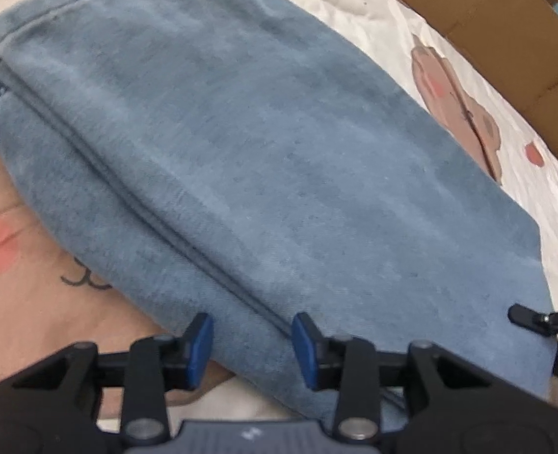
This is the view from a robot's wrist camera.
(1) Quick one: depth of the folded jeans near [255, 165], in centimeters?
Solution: Around 20.4 cm
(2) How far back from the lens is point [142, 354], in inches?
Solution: Around 3.4 in
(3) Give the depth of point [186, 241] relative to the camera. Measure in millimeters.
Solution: Around 156 mm
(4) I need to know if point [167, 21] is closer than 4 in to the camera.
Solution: No
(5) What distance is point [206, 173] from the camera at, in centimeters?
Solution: Around 18.1 cm
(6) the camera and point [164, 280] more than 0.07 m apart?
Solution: Yes
